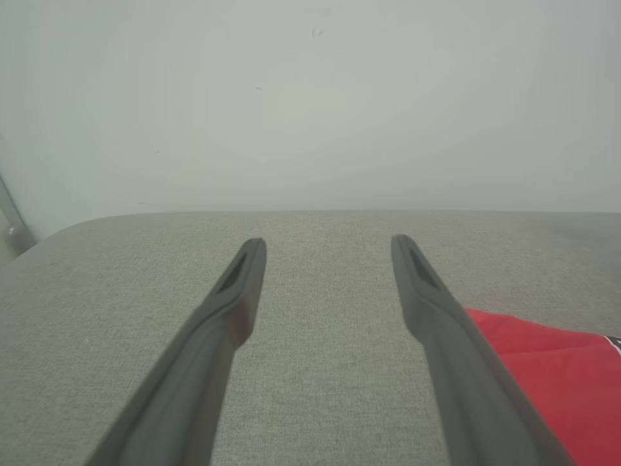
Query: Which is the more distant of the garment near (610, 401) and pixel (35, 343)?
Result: Pixel (35, 343) sits farther back.
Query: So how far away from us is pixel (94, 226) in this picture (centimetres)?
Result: Depth: 49 centimetres.
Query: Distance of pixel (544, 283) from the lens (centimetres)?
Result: Estimated at 31 centimetres.
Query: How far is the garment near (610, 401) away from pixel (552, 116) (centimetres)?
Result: Approximately 59 centimetres.
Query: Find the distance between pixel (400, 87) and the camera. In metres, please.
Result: The depth is 0.56 metres.
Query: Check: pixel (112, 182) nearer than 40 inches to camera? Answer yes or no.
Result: Yes
